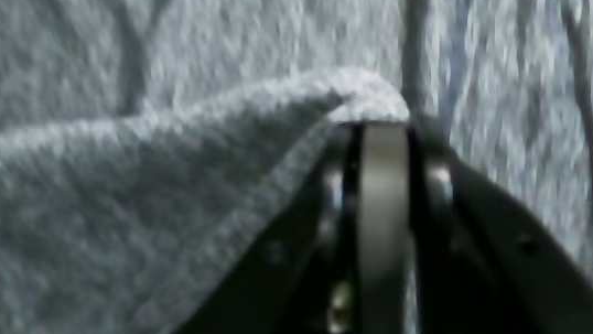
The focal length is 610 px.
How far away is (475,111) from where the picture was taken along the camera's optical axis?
186 mm

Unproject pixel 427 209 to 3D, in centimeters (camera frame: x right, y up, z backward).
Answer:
(2.0, -0.7, -9.1)

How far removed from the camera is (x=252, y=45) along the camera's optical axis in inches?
8.25

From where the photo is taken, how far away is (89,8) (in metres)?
0.225

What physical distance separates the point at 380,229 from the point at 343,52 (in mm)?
120

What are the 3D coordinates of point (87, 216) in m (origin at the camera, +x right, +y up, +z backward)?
(-0.052, -0.013, -0.167)

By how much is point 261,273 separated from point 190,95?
0.447ft

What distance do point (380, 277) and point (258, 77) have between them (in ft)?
0.408

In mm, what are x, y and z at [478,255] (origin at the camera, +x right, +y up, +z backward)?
(25, -12, -79)

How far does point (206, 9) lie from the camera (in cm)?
21.7

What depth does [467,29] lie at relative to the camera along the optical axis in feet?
0.633

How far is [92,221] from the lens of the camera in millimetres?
167

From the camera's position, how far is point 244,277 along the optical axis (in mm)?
79

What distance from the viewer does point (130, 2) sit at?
0.223m

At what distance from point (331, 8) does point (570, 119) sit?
0.290 feet

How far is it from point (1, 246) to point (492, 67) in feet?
0.489

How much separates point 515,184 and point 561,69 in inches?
1.62

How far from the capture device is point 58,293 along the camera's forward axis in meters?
0.172
